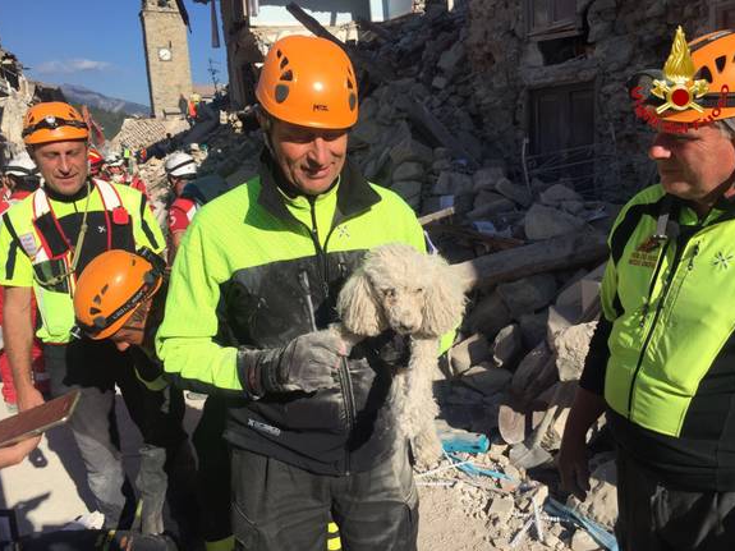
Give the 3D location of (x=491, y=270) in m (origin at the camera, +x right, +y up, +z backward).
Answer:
(1.46, 0.06, -6.49)

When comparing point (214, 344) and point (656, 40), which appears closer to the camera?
point (214, 344)

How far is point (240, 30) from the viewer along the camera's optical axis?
21.3 m

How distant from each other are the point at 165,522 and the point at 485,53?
38.4 ft

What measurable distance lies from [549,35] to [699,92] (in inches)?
379

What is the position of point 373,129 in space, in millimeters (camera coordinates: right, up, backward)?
(154, 3479, -13179)

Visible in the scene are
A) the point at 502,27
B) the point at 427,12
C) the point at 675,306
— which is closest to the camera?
the point at 675,306

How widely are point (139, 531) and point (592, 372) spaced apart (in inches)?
112

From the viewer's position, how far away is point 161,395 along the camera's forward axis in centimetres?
343

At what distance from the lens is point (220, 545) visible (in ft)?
11.0

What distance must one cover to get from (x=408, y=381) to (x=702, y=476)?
1.07m

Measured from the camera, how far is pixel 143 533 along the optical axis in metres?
3.32

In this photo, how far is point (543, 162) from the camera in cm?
1101

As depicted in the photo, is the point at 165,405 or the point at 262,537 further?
the point at 165,405

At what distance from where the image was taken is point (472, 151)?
12192 millimetres

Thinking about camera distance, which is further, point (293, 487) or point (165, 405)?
point (165, 405)

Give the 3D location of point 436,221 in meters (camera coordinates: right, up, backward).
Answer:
(1.02, 0.79, -8.11)

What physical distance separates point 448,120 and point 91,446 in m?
11.3

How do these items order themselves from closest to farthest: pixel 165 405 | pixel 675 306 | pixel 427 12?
pixel 675 306
pixel 165 405
pixel 427 12

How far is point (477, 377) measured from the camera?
5.90m

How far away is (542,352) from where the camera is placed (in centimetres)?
527

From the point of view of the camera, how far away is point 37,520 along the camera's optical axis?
14.9 ft

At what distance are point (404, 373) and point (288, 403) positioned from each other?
0.45 metres
